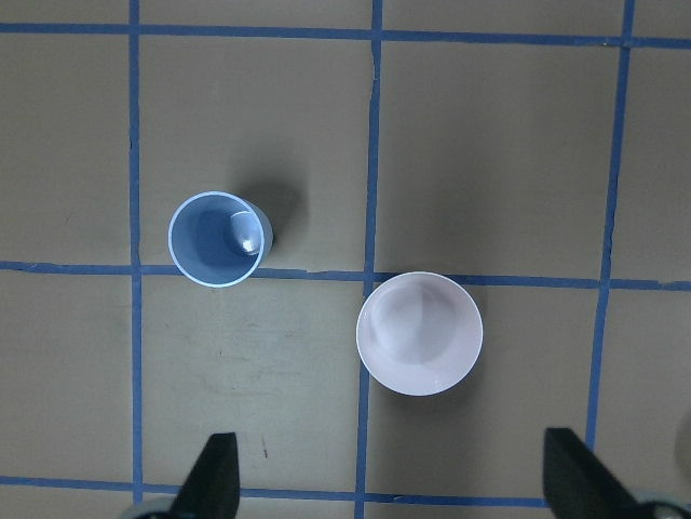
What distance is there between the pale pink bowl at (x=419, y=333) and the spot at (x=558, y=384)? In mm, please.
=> 155 mm
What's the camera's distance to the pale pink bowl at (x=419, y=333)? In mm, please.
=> 516 mm
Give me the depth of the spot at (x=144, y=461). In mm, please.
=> 538 mm
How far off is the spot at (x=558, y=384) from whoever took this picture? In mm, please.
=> 521 mm
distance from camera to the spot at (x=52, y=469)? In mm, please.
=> 541 mm
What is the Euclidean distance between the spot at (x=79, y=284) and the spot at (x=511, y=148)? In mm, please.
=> 462 mm
